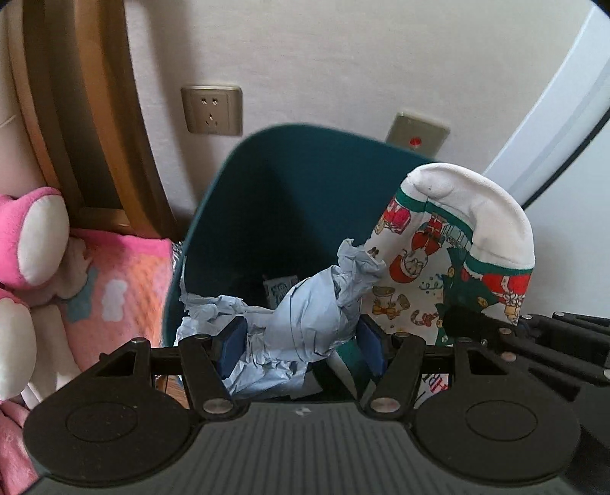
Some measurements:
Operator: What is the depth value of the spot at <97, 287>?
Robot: 39.0 cm
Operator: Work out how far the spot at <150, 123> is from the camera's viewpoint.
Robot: 35.9 cm
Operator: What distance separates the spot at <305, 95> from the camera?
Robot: 32.0 cm
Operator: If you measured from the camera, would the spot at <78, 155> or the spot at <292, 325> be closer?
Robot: The spot at <292, 325>
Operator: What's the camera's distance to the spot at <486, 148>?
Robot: 34.8 cm
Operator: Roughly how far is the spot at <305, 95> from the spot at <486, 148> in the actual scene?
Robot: 28.7 cm
